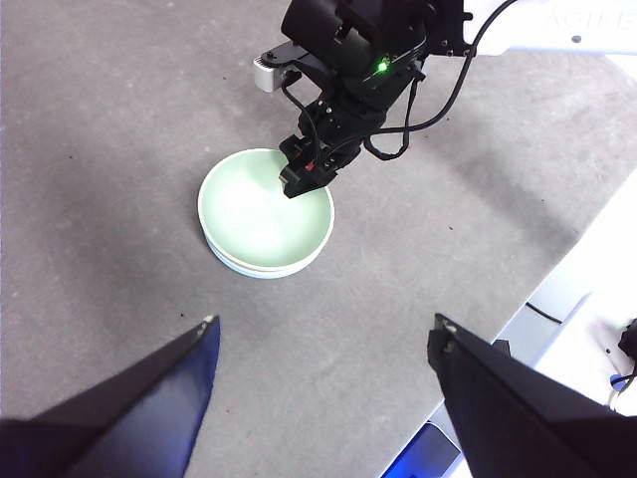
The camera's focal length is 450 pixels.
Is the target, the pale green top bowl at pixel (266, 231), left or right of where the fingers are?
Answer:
I'd say left.
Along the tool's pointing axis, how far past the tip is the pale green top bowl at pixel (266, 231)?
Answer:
Something like 39.4 centimetres.
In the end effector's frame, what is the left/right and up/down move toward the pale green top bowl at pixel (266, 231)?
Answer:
Move the gripper 7.1 centimetres left and 10.8 centimetres down.
